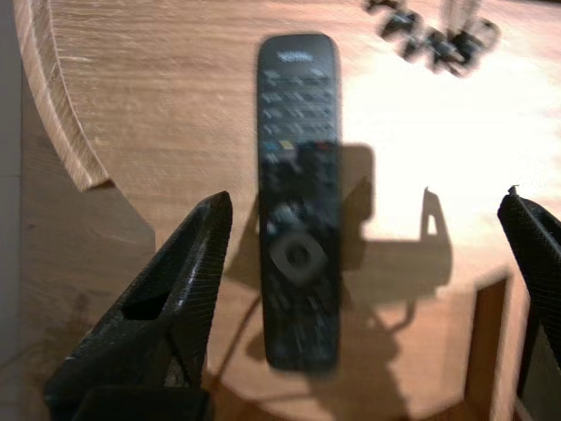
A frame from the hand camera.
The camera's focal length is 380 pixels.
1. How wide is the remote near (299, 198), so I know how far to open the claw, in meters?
0.048 m.
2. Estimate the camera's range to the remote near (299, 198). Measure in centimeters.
21.3 cm.
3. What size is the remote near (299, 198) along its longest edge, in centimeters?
19.3 cm.
